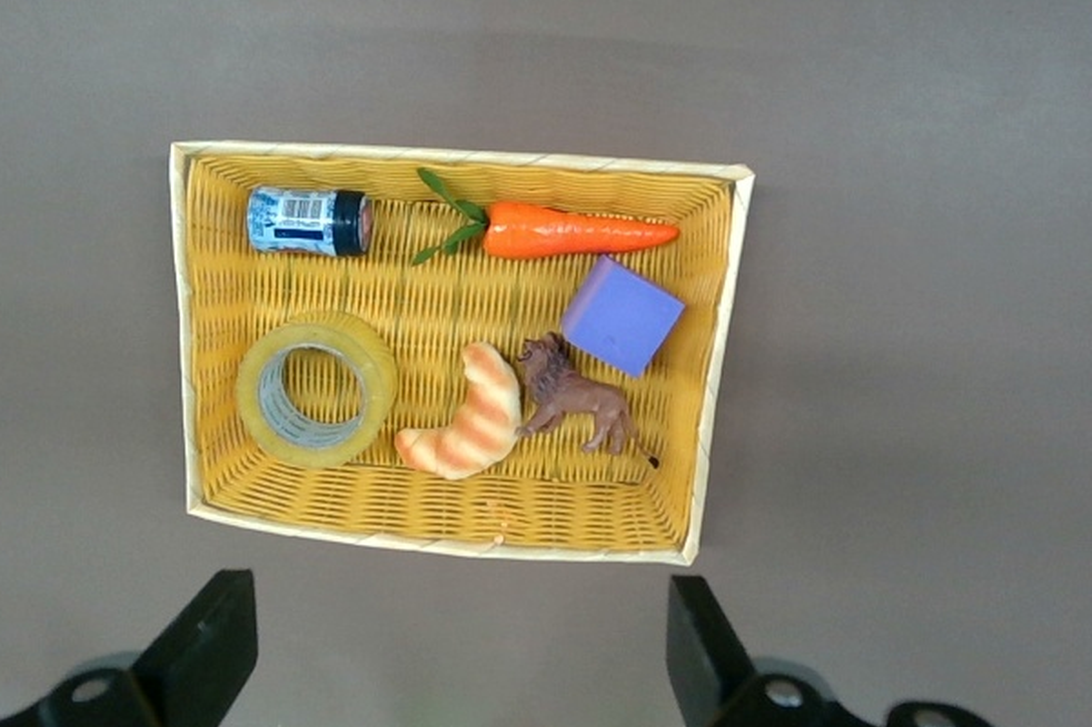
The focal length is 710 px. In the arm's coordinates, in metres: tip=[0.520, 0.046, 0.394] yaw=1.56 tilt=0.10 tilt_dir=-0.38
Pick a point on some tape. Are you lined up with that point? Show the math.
Tape: at (286, 433)
Going straight down, the gripper lands at: (513, 307)
Offset right in the image: about -0.173 m
Offset up in the image: about -0.089 m
Image right, in the arm's axes = (cos(yaw), sin(yaw)) = (cos(1.56), sin(1.56)) = (0.011, 1.000)
Image up, in the arm's axes = (-sin(yaw), cos(yaw)) = (-1.000, 0.011)
Move = offset right * image right + offset up * image up = -0.173 * (0.011, 1.000) + (-0.089) * (-1.000, 0.011) = (0.087, -0.174) m
Target = tip + move = (0.520, 0.046) + (0.087, -0.174) = (0.607, -0.128) m
Distance to move = sqrt(0.087^2 + (-0.174)^2) = 0.195 m
Lined up (within 0.02 m)? 0.195 >= 0.02, so no
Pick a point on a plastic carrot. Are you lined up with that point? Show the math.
Plastic carrot: at (520, 231)
Going straight down, the gripper lands at: (513, 307)
Offset right in the image: about 0.006 m
Offset up in the image: about 0.061 m
Image right, in the arm's axes = (cos(yaw), sin(yaw)) = (cos(1.56), sin(1.56)) = (0.011, 1.000)
Image up, in the arm's axes = (-sin(yaw), cos(yaw)) = (-1.000, 0.011)
Move = offset right * image right + offset up * image up = 0.006 * (0.011, 1.000) + 0.061 * (-1.000, 0.011) = (-0.061, 0.007) m
Target = tip + move = (0.520, 0.046) + (-0.061, 0.007) = (0.459, 0.053) m
Distance to move = sqrt((-0.061)^2 + 0.007^2) = 0.061 m
Lined up (within 0.02 m)? 0.061 >= 0.02, so no
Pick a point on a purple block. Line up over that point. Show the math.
Purple block: at (622, 315)
Going straight down, the gripper lands at: (513, 307)
Offset right in the image: about 0.077 m
Offset up in the image: about 0.005 m
Image right, in the arm's axes = (cos(yaw), sin(yaw)) = (cos(1.56), sin(1.56)) = (0.011, 1.000)
Image up, in the arm's axes = (-sin(yaw), cos(yaw)) = (-1.000, 0.011)
Move = offset right * image right + offset up * image up = 0.077 * (0.011, 1.000) + 0.005 * (-1.000, 0.011) = (-0.004, 0.077) m
Target = tip + move = (0.520, 0.046) + (-0.004, 0.077) = (0.516, 0.123) m
Distance to move = sqrt((-0.004)^2 + 0.077^2) = 0.077 m
Lined up before moving (within 0.02 m)? 0.077 >= 0.02, so no
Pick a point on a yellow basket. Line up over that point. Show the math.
Yellow basket: at (556, 500)
Going straight down, the gripper lands at: (513, 307)
Offset right in the image: about 0.034 m
Offset up in the image: about -0.151 m
Image right, in the arm's axes = (cos(yaw), sin(yaw)) = (cos(1.56), sin(1.56)) = (0.011, 1.000)
Image up, in the arm's axes = (-sin(yaw), cos(yaw)) = (-1.000, 0.011)
Move = offset right * image right + offset up * image up = 0.034 * (0.011, 1.000) + (-0.151) * (-1.000, 0.011) = (0.151, 0.032) m
Target = tip + move = (0.520, 0.046) + (0.151, 0.032) = (0.671, 0.078) m
Distance to move = sqrt(0.151^2 + 0.032^2) = 0.154 m
Lined up before moving (within 0.02 m)? 0.154 >= 0.02, so no
